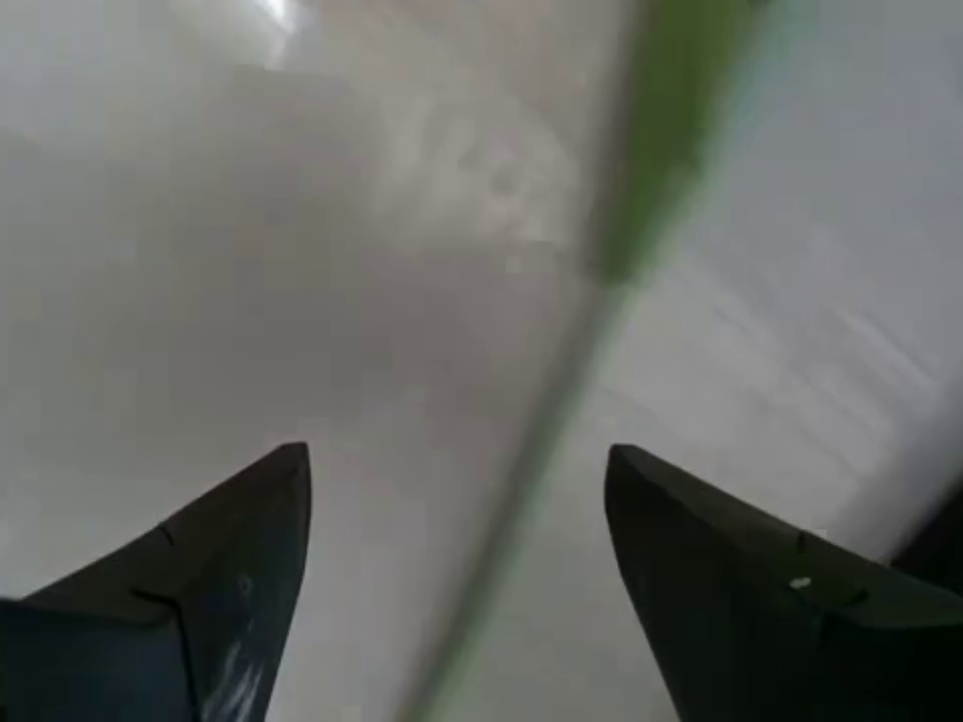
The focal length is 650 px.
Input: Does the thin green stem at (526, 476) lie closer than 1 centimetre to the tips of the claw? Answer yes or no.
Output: no
